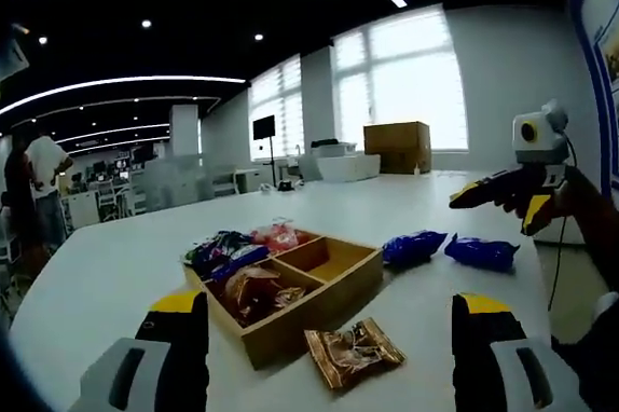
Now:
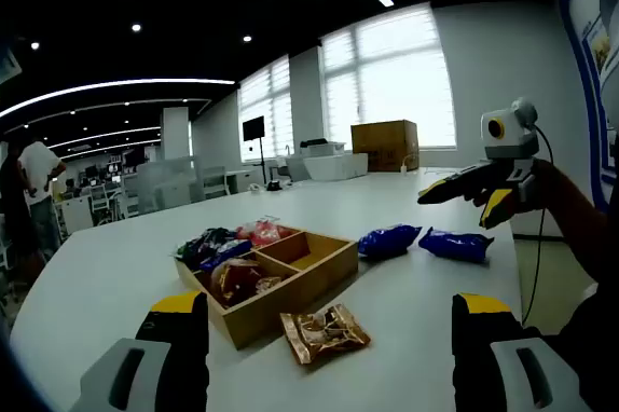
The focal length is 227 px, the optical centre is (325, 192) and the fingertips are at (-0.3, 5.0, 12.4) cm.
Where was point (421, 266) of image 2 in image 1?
[446, 276]
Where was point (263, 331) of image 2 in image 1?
[283, 348]
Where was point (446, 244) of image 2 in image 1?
[472, 252]
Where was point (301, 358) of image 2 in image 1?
[330, 381]
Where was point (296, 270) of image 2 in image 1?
[320, 281]
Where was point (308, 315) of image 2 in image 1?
[335, 331]
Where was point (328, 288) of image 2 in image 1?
[352, 299]
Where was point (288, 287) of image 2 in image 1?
[313, 301]
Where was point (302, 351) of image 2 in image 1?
[331, 373]
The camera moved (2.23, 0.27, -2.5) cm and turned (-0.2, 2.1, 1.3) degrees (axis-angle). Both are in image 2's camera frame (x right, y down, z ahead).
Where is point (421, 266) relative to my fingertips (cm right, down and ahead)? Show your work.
In image 1: (446, 276)
Lens distortion: too large to triangulate
Depth ≈ 30.3 cm
Right of the camera ≈ 14.2 cm
Down from the camera ≈ 11.1 cm
From the fingertips = (right, down, depth) − fingertips = (14.2, 11.1, 30.3) − (-0.3, 5.0, 12.4) = (14.5, 6.1, 17.9) cm
Between the fingers? no
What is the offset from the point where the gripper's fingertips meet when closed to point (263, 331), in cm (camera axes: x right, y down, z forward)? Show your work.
In image 1: (283, 348)
Lens distortion: too large to triangulate
Depth ≈ 19.1 cm
Right of the camera ≈ -6.2 cm
Down from the camera ≈ 14.0 cm
From the fingertips = (right, down, depth) − fingertips = (-6.2, 14.0, 19.1) − (-0.3, 5.0, 12.4) = (-5.9, 9.0, 6.7) cm
Between the fingers? no
